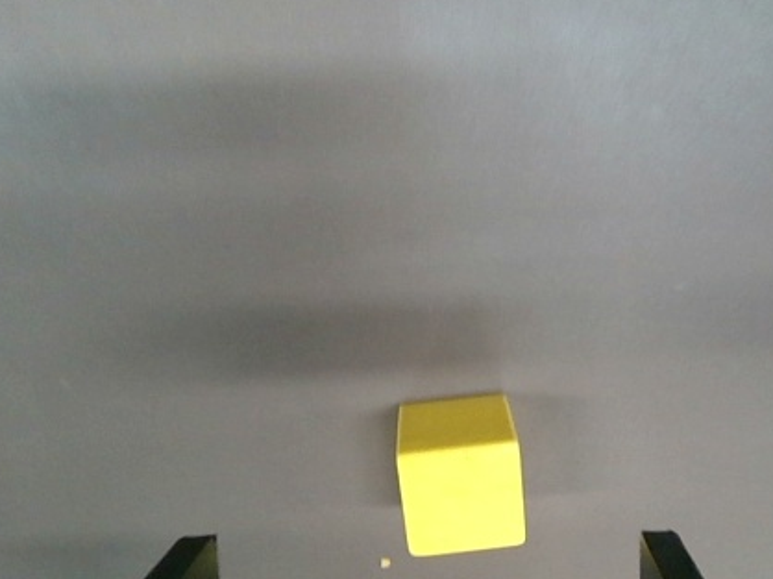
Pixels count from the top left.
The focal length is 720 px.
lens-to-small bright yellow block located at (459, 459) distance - 0.29m
